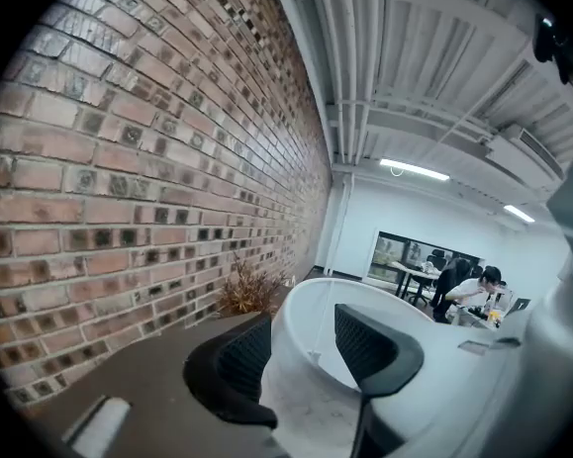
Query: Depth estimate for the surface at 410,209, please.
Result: 280.2 centimeters
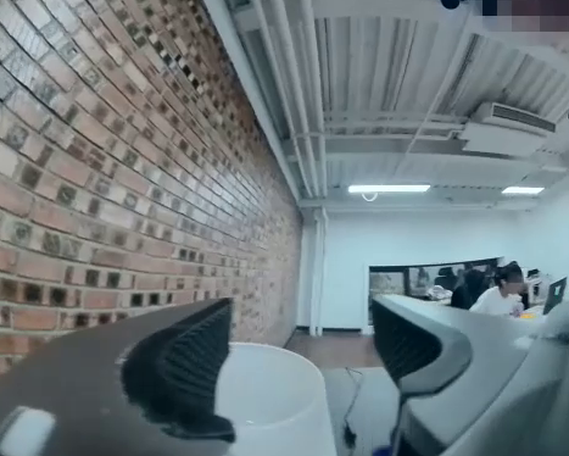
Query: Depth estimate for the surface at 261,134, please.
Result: 146.9 centimeters
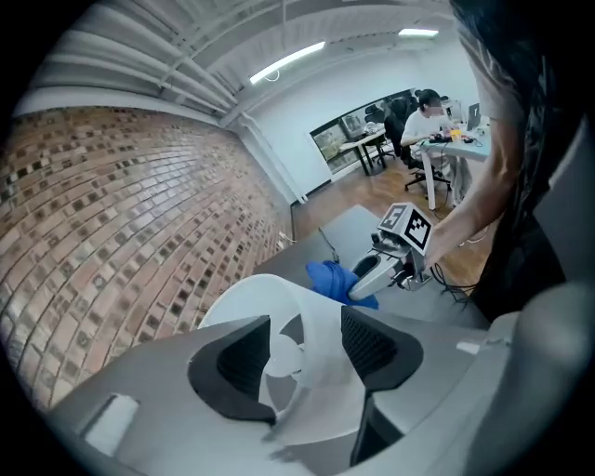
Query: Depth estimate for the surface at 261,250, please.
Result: 130.8 centimeters
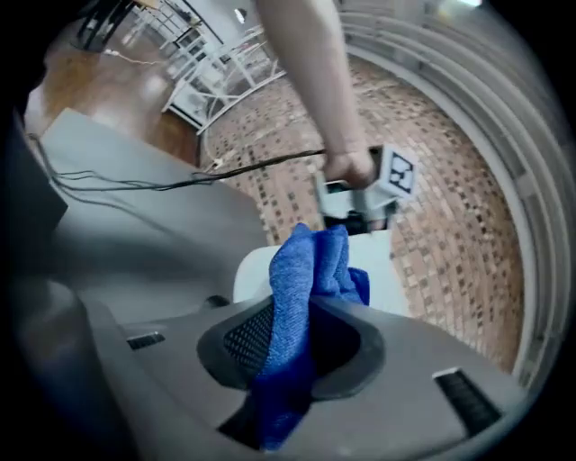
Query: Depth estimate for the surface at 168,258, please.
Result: 22.8 centimeters
